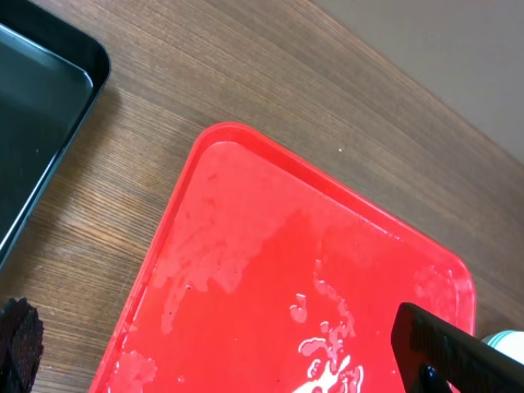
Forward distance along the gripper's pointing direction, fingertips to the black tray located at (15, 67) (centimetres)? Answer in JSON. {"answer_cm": 22.3}
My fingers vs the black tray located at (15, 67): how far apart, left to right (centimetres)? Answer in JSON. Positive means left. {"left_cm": 15.9}
